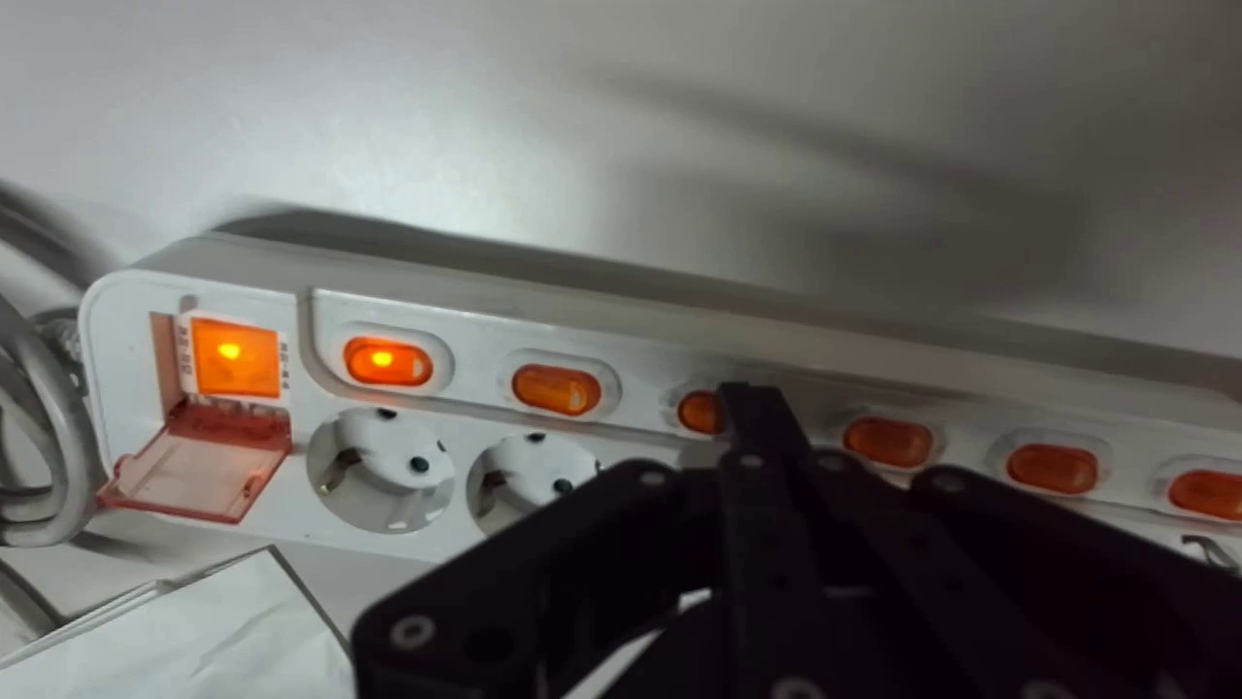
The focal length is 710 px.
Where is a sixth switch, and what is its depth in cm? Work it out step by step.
Pixel: (386, 361)
Edges: (343, 359), (434, 367)
Apparent span = sqrt((434 - 343)^2 + (367 - 359)^2) = 91 px
Real span ≈ 2.3 cm
Distance = focal length * real span / apparent span = 710 * 2.3 / 91 = 17.9 cm
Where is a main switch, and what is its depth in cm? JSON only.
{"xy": [236, 356], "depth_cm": 18.0}
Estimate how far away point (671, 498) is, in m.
0.12
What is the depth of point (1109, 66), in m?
0.18
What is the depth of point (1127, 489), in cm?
18.2
